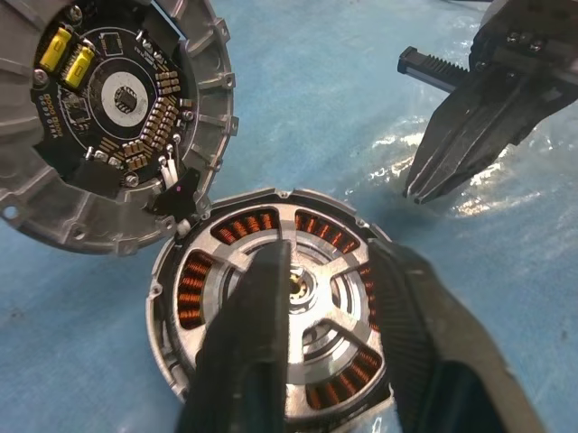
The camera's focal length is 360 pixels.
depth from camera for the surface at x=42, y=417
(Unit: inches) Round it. 5
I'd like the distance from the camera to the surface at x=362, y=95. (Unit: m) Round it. 0.27
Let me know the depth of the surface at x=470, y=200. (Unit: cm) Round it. 23
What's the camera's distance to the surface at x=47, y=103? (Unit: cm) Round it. 8
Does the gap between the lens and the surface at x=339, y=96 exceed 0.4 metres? No.
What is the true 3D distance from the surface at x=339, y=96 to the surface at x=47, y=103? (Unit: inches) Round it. 9
